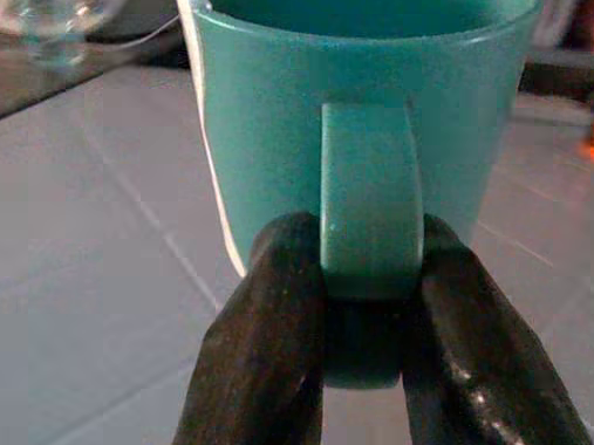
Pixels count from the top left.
<question>From this vantage point, how far off is the teal mug seen at (363, 90)?</question>
<answer>0.082m</answer>
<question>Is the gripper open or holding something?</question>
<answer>The gripper is closed around a handle.</answer>
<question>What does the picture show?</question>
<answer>Two dark gripper fingers hold a teal mug by its handle above a grey tiled surface.</answer>
<question>what depth is the spot at (117, 367) at</question>
<answer>0.222m</answer>
<question>So how far away from us is the spot at (271, 262) in this picture?</question>
<answer>0.072m</answer>
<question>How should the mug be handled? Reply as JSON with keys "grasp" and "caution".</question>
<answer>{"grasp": "pinch the handle from both sides", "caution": "keep it upright and set it down gently"}</answer>
<question>How much distance separates the camera from the spot at (113, 59)?</question>
<answer>0.714m</answer>
